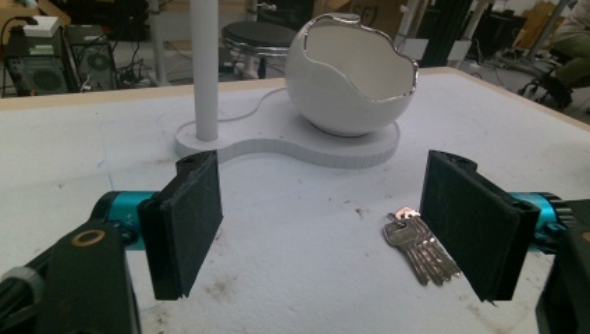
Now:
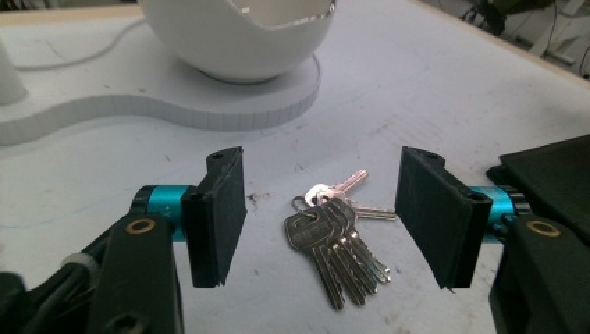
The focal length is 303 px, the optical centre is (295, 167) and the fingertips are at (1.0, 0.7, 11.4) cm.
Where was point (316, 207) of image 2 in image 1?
[405, 219]
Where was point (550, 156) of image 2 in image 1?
out of view
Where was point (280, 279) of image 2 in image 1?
[383, 261]
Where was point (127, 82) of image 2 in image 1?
[272, 131]
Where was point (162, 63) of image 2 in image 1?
[292, 120]
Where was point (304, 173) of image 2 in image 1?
[392, 199]
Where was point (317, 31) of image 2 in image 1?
[404, 104]
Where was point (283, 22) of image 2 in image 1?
[383, 98]
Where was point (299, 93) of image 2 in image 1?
[386, 146]
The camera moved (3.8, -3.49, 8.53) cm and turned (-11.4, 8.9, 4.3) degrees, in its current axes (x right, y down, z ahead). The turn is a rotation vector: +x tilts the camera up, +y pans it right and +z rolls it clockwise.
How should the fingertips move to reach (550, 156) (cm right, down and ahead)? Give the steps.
In image 1: out of view, so can't triangulate
Estimated depth ≈ 23.4 cm
Right of the camera ≈ 19.9 cm
Down from the camera ≈ -0.8 cm
Offset = (right, down, depth) − fingertips = (19.9, -0.8, 23.4) − (1.0, 0.7, 11.4) = (18.9, -1.5, 12.0) cm
If I closed now, would that point be between the fingertips? no
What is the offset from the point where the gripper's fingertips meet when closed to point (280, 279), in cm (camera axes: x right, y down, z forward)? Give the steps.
In image 1: (383, 261)
Lens distortion: small
With the camera's turn undone = (383, 261) rotated by (11.4, -8.9, -4.3) degrees = (335, 191)
Parallax in y = 191 − 279 = -88 px
Pixels from centre = 191 − 167 = 24 px
Depth = (focal length × move down − pixels from centre × move ahead) ÷ parallax = (303 × (-3.49) − 24 × 8.53) ÷ (-88) = (-1057.47 − 204.72) ÷ (-88) = -1262.19 ÷ (-88) = 14.3 cm
Right of the camera = (x − centre x) × depth ÷ focal length = (280 − 295) × 14.3 ÷ 303 = -0.7 cm
Down from the camera = (y − centre y) × depth ÷ focal length = (279 − 167) × 14.3 ÷ 303 = 5.3 cm
Offset = (right, down, depth) − fingertips = (-0.7, 5.3, 14.3) − (1.0, 0.7, 11.4) = (-1.7, 4.6, 2.9) cm
If I closed now, would that point be between the fingertips? no
